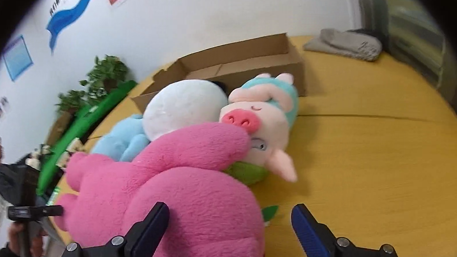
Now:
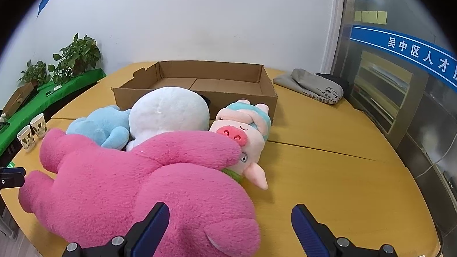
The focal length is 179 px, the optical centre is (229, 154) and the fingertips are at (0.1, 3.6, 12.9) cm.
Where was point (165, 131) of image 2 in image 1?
[168, 132]
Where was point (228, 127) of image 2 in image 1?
[234, 112]
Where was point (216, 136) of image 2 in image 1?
[217, 126]
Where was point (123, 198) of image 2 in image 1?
[116, 215]
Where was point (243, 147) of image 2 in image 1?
[255, 133]
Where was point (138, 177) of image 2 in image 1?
[130, 191]
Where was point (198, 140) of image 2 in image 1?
[193, 136]
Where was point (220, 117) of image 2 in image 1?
[231, 101]
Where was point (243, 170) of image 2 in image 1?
[264, 160]
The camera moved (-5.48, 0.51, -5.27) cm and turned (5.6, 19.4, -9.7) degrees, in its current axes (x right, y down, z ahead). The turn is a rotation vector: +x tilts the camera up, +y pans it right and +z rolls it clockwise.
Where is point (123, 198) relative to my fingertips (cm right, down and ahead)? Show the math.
Match in image 1: (116, 215)
Lens distortion: too large to triangulate
Depth by eye ≈ 13.6 cm
Right of the camera ≈ -9.4 cm
Down from the camera ≈ 3.9 cm
From the fingertips = (right, down, depth) - fingertips = (-9.4, 3.9, 13.6) - (0.1, 3.6, 12.9) = (-9.5, 0.3, 0.7) cm
Between the fingers? no
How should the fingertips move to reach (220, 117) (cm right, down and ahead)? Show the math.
Match in image 1: (231, 101)
Lens distortion: small
Corrected for the turn = (231, 101) rotated by (-5.6, -19.4, 9.7) degrees = (177, 113)
Disparity in x = 177 - 220 = -43 px
Pixels from centre = 177 - 229 = -52 px
Depth = (focal length · move right - pixels from centre · move ahead) / disparity = (179 · (-5.48) - (-52) · (-5.27)) / (-43) = (-980.92 - 274.04) / (-43) = -1254.96 / (-43) = 29.2 cm
Right of the camera ≈ -1.4 cm
Down from the camera ≈ -6.2 cm
From the fingertips = (right, down, depth) - fingertips = (-1.4, -6.2, 29.2) - (0.1, 3.6, 12.9) = (-1.5, -9.8, 16.3) cm
Between the fingers? no
